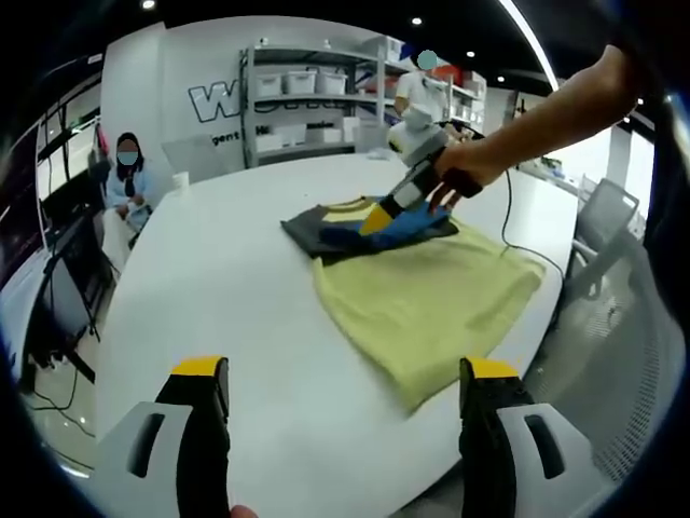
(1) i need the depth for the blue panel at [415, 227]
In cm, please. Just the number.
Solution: 39.9
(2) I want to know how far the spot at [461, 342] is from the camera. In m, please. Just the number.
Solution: 0.201
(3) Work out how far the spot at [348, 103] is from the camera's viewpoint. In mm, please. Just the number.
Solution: 2622
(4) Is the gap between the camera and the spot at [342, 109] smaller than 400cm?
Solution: Yes.
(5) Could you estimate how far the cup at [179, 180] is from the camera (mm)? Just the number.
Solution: 674
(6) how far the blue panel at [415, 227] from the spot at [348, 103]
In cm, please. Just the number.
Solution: 304.4
